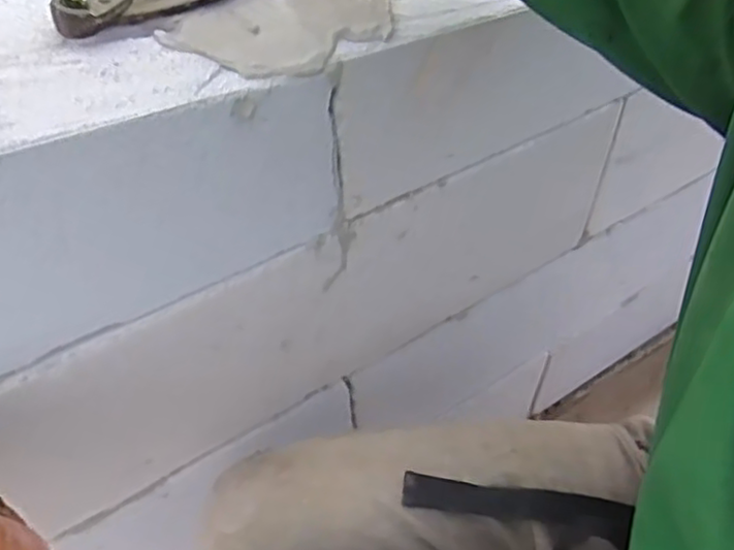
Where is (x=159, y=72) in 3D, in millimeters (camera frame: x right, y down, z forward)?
(-115, -113, 389)

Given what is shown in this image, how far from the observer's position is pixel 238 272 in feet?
1.59

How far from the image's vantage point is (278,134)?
0.43 meters

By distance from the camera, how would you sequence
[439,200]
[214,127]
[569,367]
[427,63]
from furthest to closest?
[569,367] → [439,200] → [427,63] → [214,127]

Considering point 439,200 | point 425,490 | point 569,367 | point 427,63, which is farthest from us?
point 569,367

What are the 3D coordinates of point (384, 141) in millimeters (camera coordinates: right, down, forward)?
(13, -95, 491)

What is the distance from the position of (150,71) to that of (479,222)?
1.091 feet

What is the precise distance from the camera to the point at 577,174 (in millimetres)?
667

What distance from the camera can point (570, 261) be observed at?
0.78 meters

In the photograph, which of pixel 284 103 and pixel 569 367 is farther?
pixel 569 367

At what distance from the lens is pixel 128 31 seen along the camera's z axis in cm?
40.9

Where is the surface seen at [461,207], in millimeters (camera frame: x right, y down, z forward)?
(83, -58, 592)

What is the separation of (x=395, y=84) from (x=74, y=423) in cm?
32.6

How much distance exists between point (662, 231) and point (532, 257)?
251 mm

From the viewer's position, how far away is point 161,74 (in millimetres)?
388

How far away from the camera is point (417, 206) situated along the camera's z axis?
54.3cm

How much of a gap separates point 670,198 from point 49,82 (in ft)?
2.26

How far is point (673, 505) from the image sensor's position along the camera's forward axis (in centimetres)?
28.2

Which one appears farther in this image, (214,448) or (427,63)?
(214,448)

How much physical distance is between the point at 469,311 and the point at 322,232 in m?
0.26

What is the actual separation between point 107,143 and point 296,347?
0.27m

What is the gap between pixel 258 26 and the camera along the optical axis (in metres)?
0.43

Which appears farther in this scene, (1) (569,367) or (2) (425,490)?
(1) (569,367)
